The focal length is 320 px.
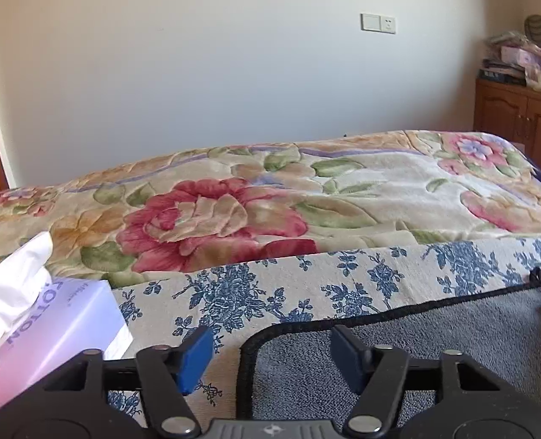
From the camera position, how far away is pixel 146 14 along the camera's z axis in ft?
3.177

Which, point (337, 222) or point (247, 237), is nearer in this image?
point (247, 237)

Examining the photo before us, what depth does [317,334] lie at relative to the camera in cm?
17.9

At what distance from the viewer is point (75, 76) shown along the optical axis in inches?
40.48

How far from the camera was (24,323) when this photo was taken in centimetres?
12.9

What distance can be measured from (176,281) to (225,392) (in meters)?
0.113

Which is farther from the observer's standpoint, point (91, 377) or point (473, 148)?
point (473, 148)

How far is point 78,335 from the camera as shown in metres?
0.139

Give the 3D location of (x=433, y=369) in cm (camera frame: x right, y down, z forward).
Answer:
(5.0, 4.5, 8.0)

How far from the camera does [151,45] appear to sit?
1.033m

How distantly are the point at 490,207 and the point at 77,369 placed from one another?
1.536 feet

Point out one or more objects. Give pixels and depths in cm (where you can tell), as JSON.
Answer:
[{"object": "grey towel", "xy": [461, 343]}, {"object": "tissue box", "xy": [38, 339], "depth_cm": 12.2}, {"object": "floral blanket", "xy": [228, 215], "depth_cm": 39.2}]

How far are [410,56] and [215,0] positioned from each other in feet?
2.689

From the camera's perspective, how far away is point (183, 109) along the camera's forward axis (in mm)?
1169

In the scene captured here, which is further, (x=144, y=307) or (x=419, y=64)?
(x=419, y=64)

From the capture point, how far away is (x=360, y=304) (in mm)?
211

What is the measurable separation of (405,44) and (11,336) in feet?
4.810

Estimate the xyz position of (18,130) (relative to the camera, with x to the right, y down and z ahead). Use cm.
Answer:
(-115.6, -45.7, 107.1)
